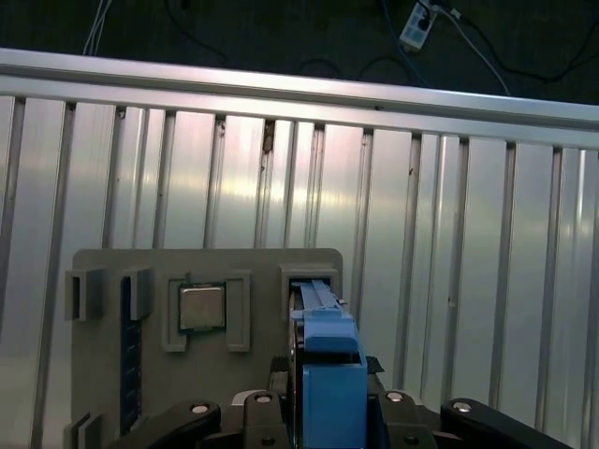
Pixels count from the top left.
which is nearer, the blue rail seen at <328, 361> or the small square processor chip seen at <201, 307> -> the blue rail
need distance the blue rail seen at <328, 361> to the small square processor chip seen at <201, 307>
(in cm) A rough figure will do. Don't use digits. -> seventeen centimetres
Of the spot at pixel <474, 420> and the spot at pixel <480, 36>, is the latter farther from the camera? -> yes
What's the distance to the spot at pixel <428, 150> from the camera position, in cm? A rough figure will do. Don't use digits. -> thirty centimetres
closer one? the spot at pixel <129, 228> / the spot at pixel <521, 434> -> the spot at pixel <521, 434>
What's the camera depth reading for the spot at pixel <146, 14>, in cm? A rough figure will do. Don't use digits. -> one hundred fifteen centimetres
